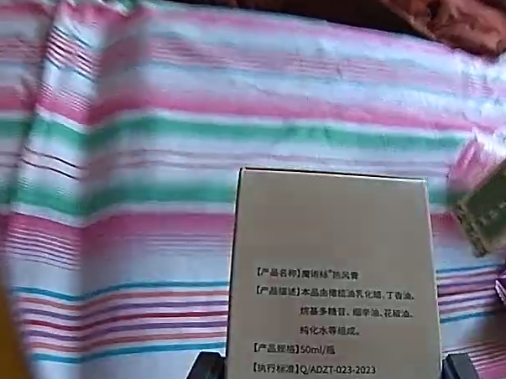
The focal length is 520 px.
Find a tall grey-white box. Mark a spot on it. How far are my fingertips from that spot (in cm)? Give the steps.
Where the fingertips would meet: at (329, 362), depth ≈ 13.1 cm
Tall grey-white box: at (332, 363), depth ≈ 10.6 cm
Forward = object depth - fingertip depth = 10.6 - 13.1 = -2.5 cm
Right of the fingertips ≈ 0.1 cm
Down from the fingertips ≈ -0.6 cm
Total distance = √(forward² + right² + down²) = √((-2.5)² + 0.1² + (-0.6)²) = 2.6 cm
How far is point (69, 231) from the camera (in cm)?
23.7
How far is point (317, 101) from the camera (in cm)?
33.8
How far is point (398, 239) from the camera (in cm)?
11.9
